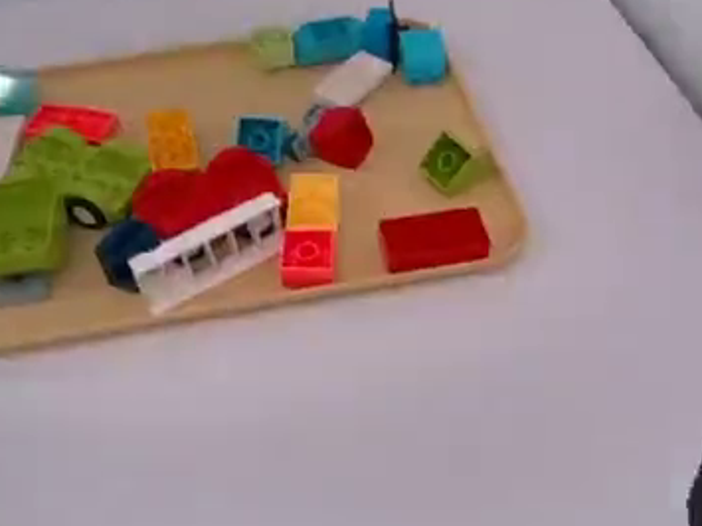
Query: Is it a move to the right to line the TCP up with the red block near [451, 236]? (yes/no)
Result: Yes.
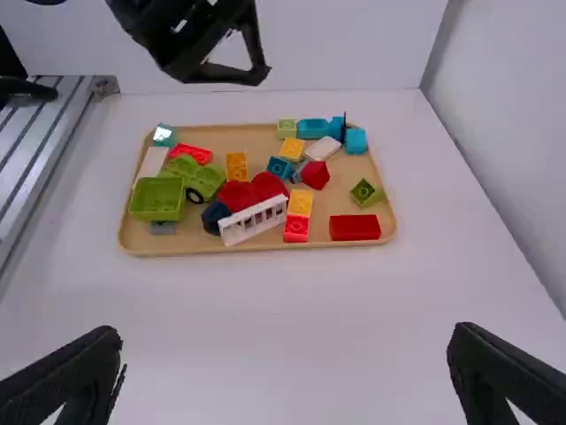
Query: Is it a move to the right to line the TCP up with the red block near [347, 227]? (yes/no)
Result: Yes.
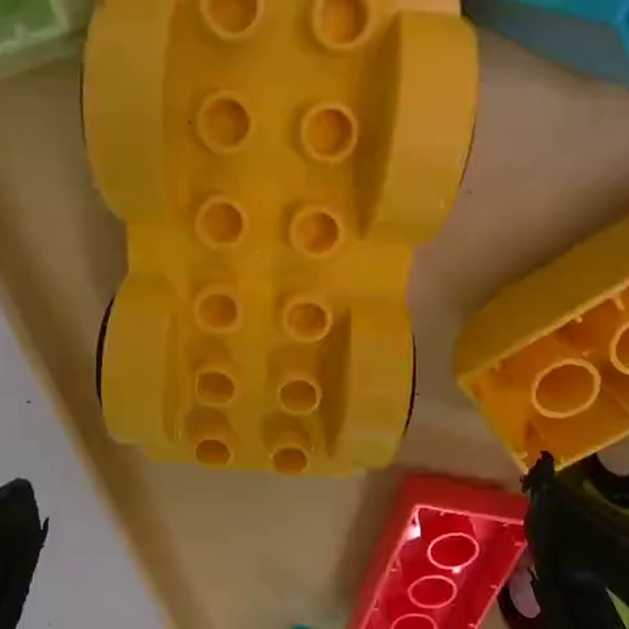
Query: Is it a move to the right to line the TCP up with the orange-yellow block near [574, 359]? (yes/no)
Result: Yes.
